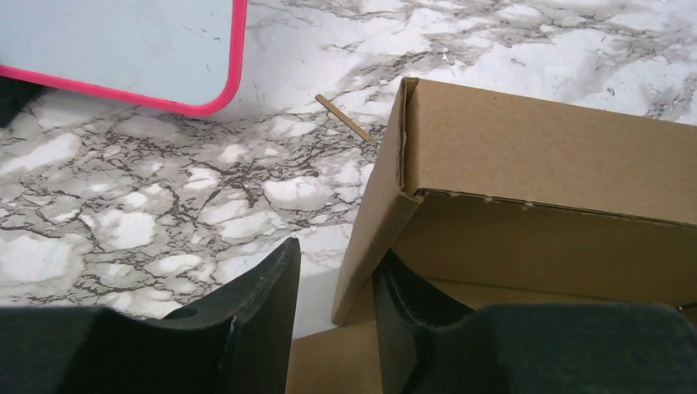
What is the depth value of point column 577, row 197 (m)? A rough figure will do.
0.07
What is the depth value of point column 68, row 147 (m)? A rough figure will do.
0.20
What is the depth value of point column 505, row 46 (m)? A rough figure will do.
0.29
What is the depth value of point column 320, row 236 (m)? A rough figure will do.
0.20
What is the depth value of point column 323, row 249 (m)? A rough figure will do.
0.20
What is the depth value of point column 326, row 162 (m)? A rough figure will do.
0.22
